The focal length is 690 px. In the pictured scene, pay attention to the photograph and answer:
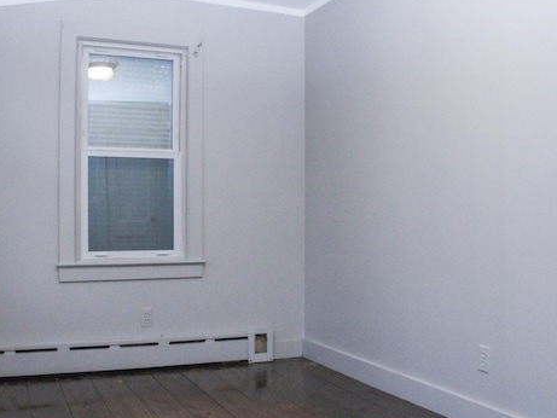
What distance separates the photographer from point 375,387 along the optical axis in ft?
13.0

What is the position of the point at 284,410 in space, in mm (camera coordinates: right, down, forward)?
(31, 1023, 3508)

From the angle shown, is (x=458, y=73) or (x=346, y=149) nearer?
(x=458, y=73)

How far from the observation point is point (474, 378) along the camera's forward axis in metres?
3.22

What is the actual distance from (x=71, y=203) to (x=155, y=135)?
0.72m

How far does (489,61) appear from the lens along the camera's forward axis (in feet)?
10.3

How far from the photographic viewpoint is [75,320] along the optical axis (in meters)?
4.29

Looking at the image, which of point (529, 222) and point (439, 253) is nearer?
point (529, 222)

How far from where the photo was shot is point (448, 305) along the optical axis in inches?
134

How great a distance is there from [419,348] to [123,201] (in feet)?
6.92

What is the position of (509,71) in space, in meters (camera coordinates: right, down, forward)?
(1.00, -0.59, 3.03)

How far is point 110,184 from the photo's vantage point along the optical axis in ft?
14.7

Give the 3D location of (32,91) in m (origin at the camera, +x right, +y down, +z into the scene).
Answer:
(-1.50, -0.72, 4.22)

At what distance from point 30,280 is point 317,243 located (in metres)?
1.85

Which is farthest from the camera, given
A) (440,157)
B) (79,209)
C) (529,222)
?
(79,209)

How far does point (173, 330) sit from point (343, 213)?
1349 mm

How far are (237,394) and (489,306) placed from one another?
58.6 inches

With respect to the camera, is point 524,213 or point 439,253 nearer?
point 524,213

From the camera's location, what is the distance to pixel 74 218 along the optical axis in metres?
4.27

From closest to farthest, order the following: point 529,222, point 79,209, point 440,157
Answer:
point 529,222
point 440,157
point 79,209

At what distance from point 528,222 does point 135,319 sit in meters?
2.57

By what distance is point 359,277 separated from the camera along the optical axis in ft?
13.7

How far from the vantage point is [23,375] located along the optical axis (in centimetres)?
415
